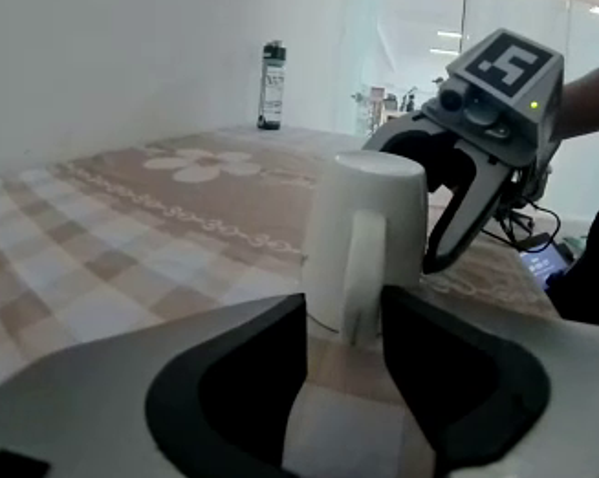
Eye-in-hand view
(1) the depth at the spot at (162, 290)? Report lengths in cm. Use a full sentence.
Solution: The distance between the lens and the spot at (162, 290) is 18.8 centimeters.
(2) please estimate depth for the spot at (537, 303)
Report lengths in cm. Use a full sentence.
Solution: Along the camera's viewing axis, the spot at (537, 303) is 17.5 centimeters out.
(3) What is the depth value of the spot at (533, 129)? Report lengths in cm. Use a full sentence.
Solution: The range from the camera to the spot at (533, 129) is 13.5 centimeters.
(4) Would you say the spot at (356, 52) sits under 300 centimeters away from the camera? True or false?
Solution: true
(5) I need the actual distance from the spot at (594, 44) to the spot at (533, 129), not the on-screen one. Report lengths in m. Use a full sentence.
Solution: The real-world distance between the spot at (594, 44) and the spot at (533, 129) is approximately 3.633 meters.
